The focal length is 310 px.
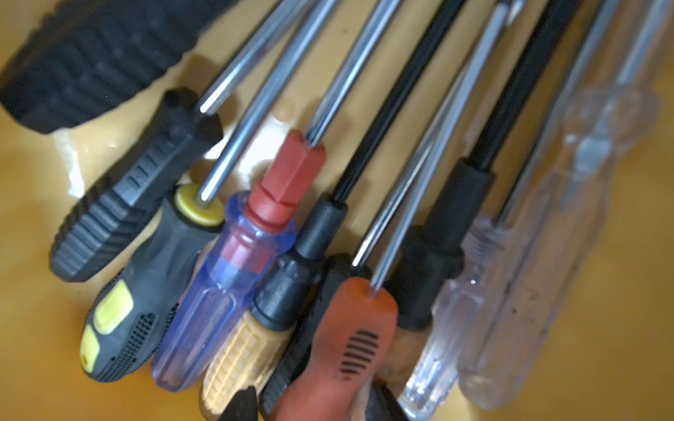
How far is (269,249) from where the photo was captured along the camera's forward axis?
0.092 metres

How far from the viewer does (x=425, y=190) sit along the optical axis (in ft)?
0.304

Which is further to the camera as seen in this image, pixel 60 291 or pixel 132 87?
pixel 60 291

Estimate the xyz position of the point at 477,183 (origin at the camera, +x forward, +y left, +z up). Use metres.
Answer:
(0.084, -0.036, 0.006)

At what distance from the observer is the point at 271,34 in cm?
7.5

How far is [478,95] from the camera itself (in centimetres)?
8.7

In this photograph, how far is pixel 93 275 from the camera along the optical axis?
96 millimetres

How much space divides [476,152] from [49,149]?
0.121 meters

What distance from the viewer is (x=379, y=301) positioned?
88 millimetres

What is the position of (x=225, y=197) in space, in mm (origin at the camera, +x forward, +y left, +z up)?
(99, 37, 4)

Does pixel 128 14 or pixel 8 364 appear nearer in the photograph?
pixel 128 14

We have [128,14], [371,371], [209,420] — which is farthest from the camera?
[209,420]

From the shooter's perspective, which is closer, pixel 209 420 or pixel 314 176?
pixel 314 176

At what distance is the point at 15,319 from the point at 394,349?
121mm

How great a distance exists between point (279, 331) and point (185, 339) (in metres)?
0.034

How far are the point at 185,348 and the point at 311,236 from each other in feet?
0.195

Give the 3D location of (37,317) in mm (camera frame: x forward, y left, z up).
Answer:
(96, 101, -34)

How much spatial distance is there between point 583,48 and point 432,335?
0.081 metres

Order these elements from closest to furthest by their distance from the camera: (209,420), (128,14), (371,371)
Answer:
(128,14), (371,371), (209,420)

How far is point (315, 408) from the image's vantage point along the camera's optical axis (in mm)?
84

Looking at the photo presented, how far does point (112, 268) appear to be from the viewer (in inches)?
4.21

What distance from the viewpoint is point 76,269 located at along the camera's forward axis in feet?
0.297

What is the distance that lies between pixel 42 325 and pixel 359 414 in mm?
110
